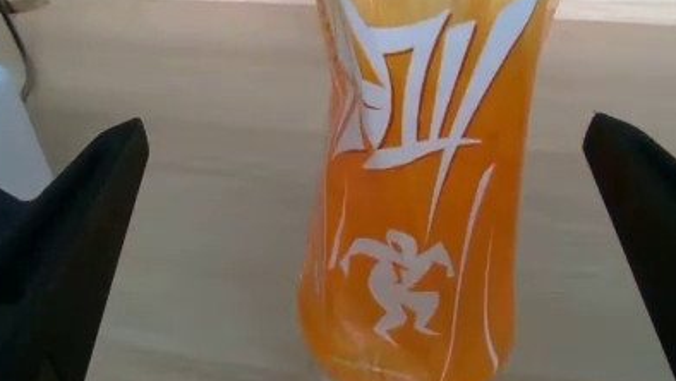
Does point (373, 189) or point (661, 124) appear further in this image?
point (661, 124)

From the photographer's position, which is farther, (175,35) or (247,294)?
(175,35)

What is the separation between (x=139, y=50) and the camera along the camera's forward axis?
43.6 centimetres

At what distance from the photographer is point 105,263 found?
0.095 meters

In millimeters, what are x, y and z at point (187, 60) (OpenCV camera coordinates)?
(-114, -98, 420)

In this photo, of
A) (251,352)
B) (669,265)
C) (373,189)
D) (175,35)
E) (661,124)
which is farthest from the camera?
(175,35)

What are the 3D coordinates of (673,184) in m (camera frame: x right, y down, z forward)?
(0.058, -0.001, 0.097)

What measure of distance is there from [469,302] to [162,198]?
18.8 cm

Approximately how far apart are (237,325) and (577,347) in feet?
0.420

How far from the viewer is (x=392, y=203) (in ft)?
0.400

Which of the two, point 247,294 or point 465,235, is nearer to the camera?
point 465,235

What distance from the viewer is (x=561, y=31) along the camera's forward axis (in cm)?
44.7

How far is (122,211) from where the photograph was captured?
103mm

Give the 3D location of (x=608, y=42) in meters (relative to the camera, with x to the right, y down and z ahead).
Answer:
(0.209, -0.115, 0.431)

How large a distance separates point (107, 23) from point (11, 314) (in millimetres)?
476

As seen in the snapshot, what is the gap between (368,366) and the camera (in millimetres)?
157

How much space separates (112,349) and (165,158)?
12.8 cm

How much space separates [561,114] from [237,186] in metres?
0.205

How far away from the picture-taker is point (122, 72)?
0.404 meters

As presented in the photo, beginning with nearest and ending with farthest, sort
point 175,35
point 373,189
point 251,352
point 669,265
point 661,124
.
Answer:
point 669,265
point 373,189
point 251,352
point 661,124
point 175,35

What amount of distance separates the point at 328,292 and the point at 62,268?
0.283 feet

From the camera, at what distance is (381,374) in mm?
156

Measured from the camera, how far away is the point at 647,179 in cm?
10.1
